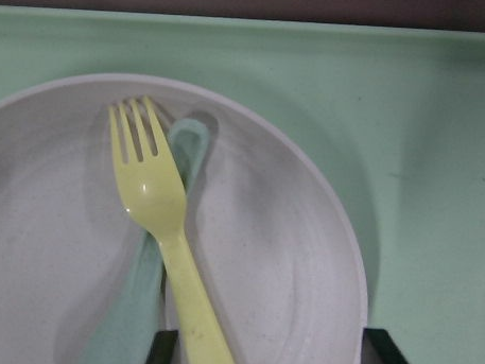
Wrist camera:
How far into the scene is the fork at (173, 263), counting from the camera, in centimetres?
21.2 centimetres.
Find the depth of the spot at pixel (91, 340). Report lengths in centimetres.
22.6 centimetres.
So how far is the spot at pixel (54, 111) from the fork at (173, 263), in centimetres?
8.0 centimetres.
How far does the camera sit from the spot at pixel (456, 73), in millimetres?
220 millimetres.
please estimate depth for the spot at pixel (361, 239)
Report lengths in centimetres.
23.0 centimetres.
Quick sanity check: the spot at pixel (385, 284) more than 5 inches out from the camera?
Yes.
